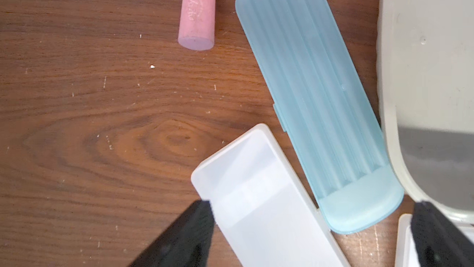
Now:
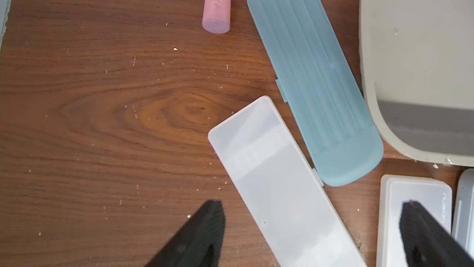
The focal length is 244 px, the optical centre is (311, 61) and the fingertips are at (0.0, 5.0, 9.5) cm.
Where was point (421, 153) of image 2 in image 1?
[451, 210]
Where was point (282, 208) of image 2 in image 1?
[282, 258]
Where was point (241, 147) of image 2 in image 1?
[233, 187]
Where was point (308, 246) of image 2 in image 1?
out of view
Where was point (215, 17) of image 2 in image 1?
[192, 33]
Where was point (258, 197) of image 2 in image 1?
[253, 250]
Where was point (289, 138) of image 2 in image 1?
[289, 176]
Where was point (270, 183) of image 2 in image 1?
[267, 232]
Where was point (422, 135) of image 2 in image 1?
[452, 170]
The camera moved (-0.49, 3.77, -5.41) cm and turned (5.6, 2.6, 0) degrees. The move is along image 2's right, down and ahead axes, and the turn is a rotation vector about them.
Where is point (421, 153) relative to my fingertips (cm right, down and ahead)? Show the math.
In image 1: (451, 210)
Lens distortion: small
Corrected for the turn = (451, 210) rotated by (-5.6, -2.6, 0) degrees = (445, 240)
Parallax in y = 240 - 153 = 87 px
Pixels from centre = 240 - 61 = 179 px
Depth = (focal length * move down - pixels from centre * move ahead) / parallax = (244 * 3.77 - 179 * (-5.41)) / 87 = (919.88 - (-968.39)) / 87 = 1888.27 / 87 = 21.7 cm
Right of the camera ≈ 9.8 cm
Down from the camera ≈ 7.6 cm
From the fingertips = (right, down, depth) - fingertips = (9.8, 7.6, 21.7) - (0.0, 5.0, 9.5) = (9.8, 2.6, 12.2) cm
Between the fingers? no
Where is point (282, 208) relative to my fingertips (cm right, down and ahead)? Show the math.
In image 1: (282, 258)
Lens distortion: small
Corrected for the turn = (282, 258) rotated by (-5.6, -2.6, 0) degrees = (268, 303)
Parallax in y = 303 - 208 = 95 px
Pixels from centre = 303 - 61 = 242 px
Depth = (focal length * move down - pixels from centre * move ahead) / parallax = (244 * 3.77 - 242 * (-5.41)) / 95 = (919.88 - (-1309.22)) / 95 = 2229.1 / 95 = 23.5 cm
Right of the camera ≈ -2.8 cm
Down from the camera ≈ 13.2 cm
From the fingertips = (right, down, depth) - fingertips = (-2.8, 13.2, 23.5) - (0.0, 5.0, 9.5) = (-2.8, 8.2, 14.0) cm
Between the fingers? no
